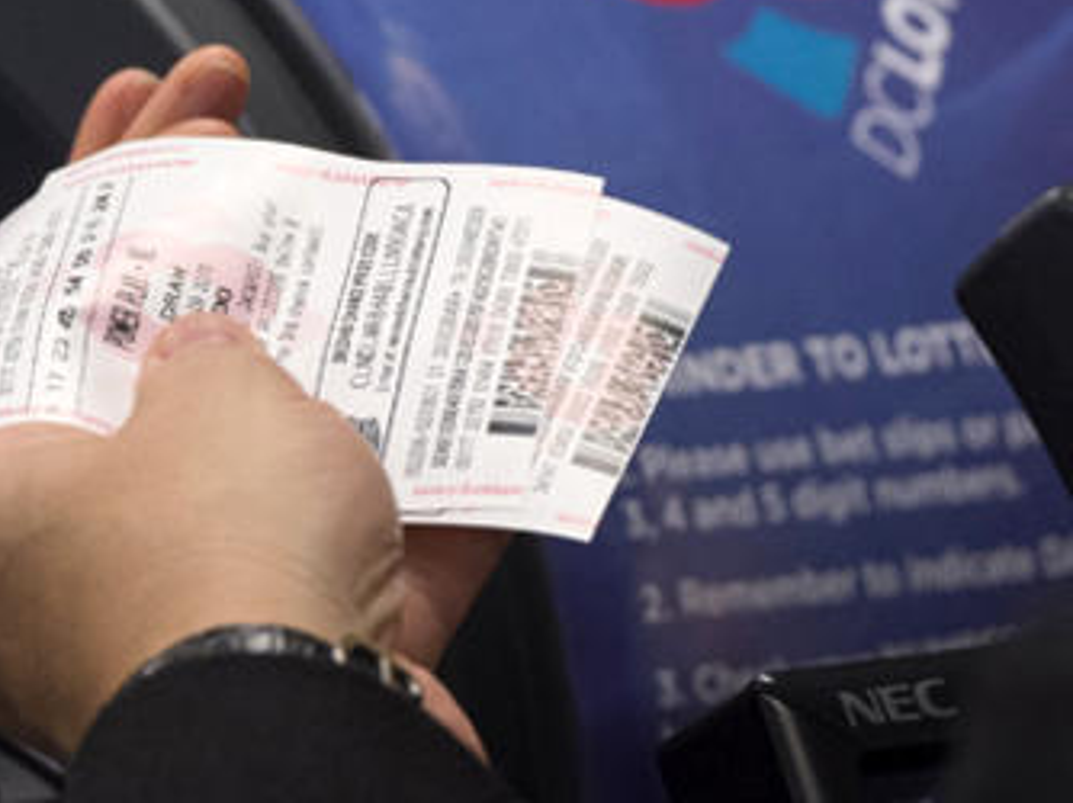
Q1. For this image, determine the depth of the black wristband.
a) 0.812 metres
b) 0.554 metres
A1. a

